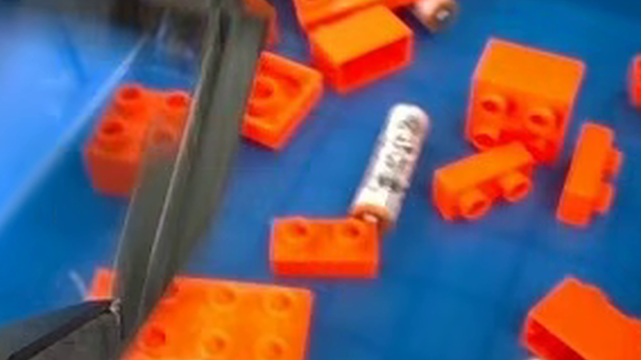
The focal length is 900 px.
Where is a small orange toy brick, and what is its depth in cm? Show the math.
Location: (494, 175)
Endpoints: (436, 201), (533, 163)
Span in pixels = sqrt((533 - 436)^2 + (201 - 163)^2) = 104 px
Physical span ≈ 3.2 cm
Depth = focal length * physical span / span in pixels = 900 * 3.2 / 104 = 27.7 cm
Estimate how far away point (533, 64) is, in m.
0.270
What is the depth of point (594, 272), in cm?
25.7
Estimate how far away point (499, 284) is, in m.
0.256
